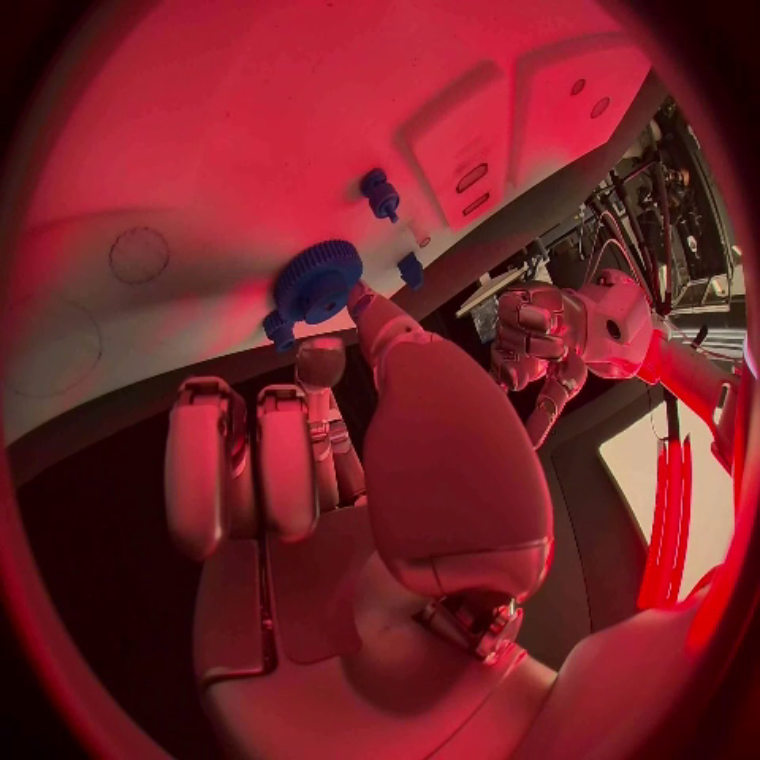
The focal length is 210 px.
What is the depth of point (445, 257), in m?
0.242
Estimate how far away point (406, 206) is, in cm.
11.6
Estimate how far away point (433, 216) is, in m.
0.139
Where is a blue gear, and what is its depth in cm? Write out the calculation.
Pixel: (315, 285)
Opposite edges: (278, 311), (356, 255)
Apparent size = sqrt((356 - 278)^2 + (311 - 255)^2) = 96 px
Physical size: about 5.5 cm
Depth = focal length * physical size / apparent size = 210 * 5.5 / 96 = 12.0 cm
